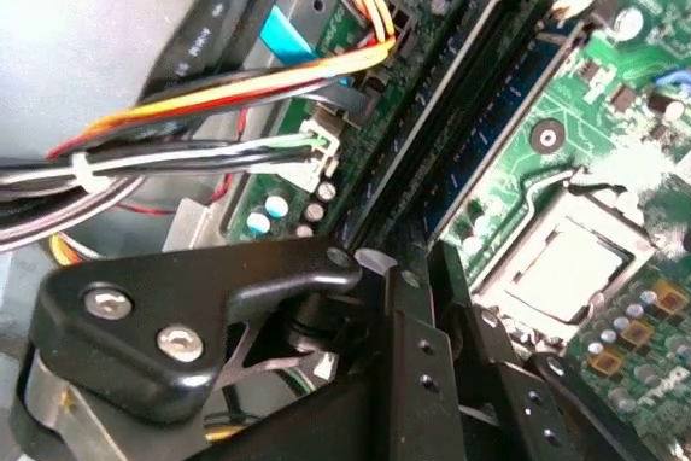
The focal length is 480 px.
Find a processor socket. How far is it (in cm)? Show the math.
Position in the image: (577, 256)
Opposite edges: (515, 320), (614, 213)
Apparent size = sqrt((614 - 515)^2 + (320 - 213)^2) = 146 px
True size ≈ 5.5 cm
Depth = focal length * true size / apparent size = 480 * 5.5 / 146 = 18.1 cm
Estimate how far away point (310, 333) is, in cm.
11.1
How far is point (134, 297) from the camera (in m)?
0.076
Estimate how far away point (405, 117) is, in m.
0.150
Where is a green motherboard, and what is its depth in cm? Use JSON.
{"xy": [690, 175], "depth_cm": 16.7}
